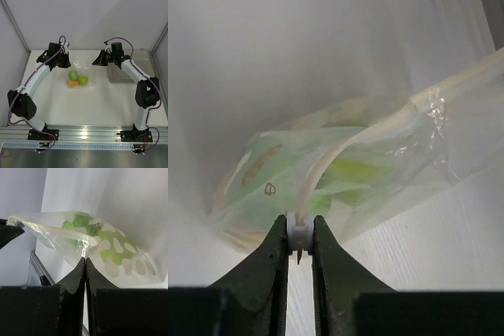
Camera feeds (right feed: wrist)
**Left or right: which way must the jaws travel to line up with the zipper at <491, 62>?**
Right

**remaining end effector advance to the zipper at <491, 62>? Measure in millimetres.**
84 millimetres

